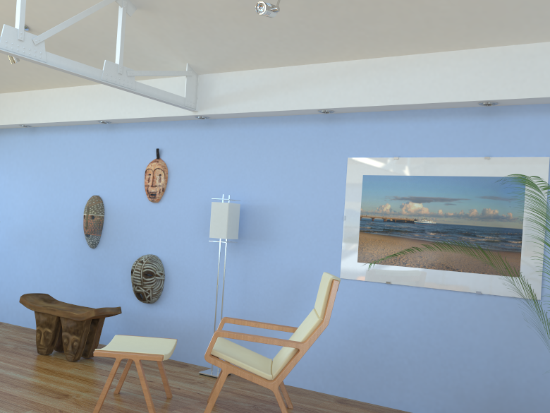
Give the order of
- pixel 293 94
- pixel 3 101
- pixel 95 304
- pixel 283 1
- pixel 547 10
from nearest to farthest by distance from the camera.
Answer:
pixel 547 10, pixel 283 1, pixel 293 94, pixel 95 304, pixel 3 101

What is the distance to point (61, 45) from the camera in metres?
5.53

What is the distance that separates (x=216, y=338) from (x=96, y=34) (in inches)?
113

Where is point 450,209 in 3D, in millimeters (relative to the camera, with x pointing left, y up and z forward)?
(-1236, -21, 4497)

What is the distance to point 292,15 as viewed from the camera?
14.4ft

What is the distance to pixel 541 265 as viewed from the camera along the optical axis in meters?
4.18

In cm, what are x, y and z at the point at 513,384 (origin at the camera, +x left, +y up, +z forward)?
(-159, -118, 423)

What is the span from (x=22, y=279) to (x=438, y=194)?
4.62m

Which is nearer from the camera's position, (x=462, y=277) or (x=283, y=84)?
(x=462, y=277)

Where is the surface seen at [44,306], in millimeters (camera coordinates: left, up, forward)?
(2060, -887, 5459)

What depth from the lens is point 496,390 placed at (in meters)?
4.28

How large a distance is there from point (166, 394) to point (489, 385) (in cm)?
224

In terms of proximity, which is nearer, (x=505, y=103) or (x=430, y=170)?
(x=505, y=103)

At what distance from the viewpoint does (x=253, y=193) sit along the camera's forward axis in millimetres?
5328

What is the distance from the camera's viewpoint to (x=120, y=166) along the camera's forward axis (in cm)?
612

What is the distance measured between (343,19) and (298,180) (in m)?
1.35

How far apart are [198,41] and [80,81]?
173 centimetres

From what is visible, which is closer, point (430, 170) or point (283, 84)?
point (430, 170)

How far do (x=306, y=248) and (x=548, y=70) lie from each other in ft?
6.99

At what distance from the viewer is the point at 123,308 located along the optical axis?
236 inches

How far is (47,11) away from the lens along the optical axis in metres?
5.08

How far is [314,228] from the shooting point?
5022 millimetres

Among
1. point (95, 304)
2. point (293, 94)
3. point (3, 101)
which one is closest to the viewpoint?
point (293, 94)
